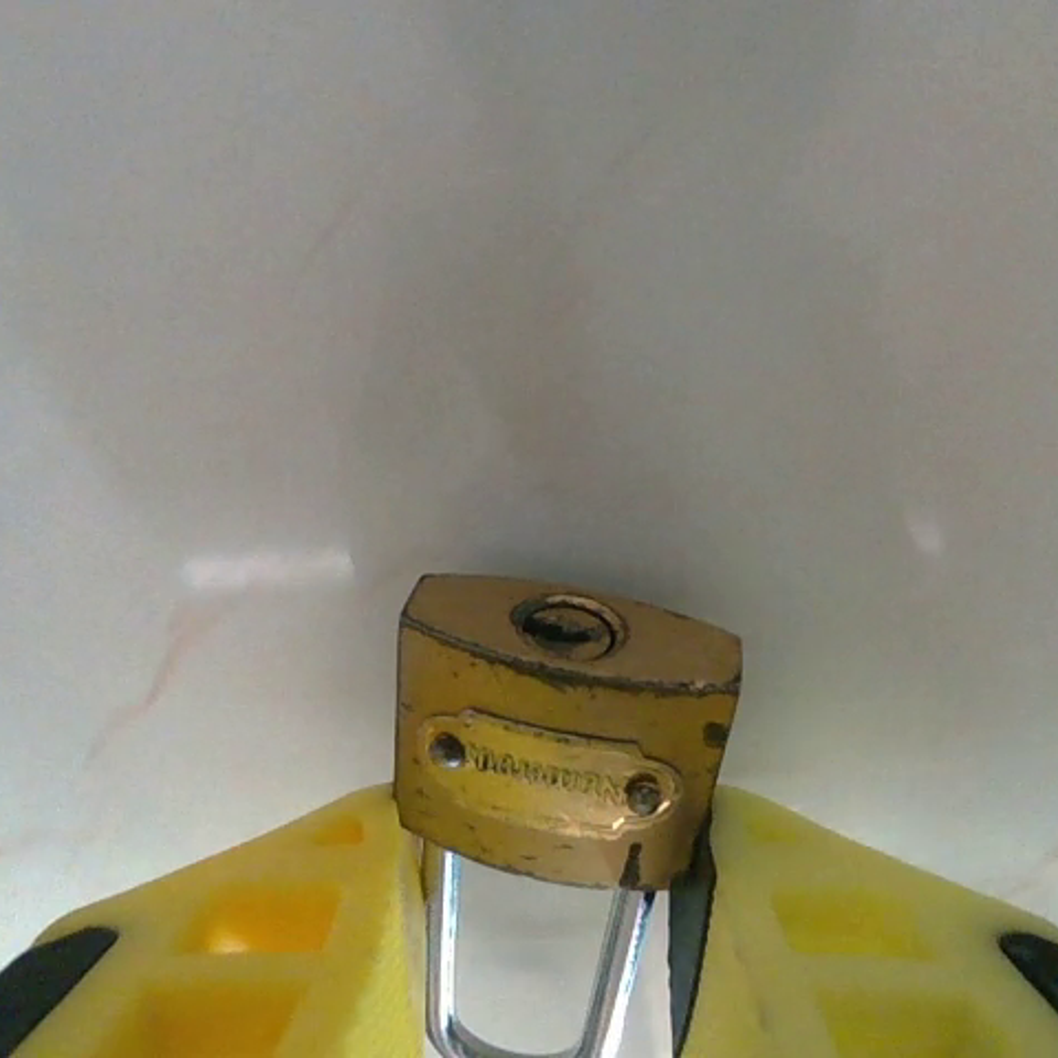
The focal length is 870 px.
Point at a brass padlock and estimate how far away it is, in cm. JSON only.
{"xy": [565, 715], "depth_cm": 7.6}
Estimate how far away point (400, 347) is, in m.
0.075
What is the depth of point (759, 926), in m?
0.065
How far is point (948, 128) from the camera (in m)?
0.062
